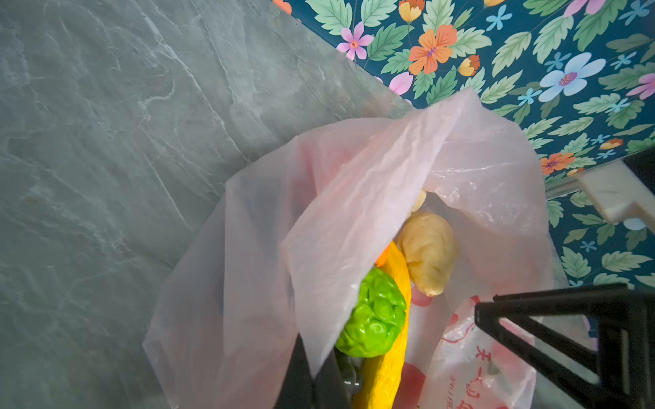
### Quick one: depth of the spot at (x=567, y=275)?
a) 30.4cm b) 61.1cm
b

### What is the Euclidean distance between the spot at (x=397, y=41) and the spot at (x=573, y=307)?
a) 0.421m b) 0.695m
a

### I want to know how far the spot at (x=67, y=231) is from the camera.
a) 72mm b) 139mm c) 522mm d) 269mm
b

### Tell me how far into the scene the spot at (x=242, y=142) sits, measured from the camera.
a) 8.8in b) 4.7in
a

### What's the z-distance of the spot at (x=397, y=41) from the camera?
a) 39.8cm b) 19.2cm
a

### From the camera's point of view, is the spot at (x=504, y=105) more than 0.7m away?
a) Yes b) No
b

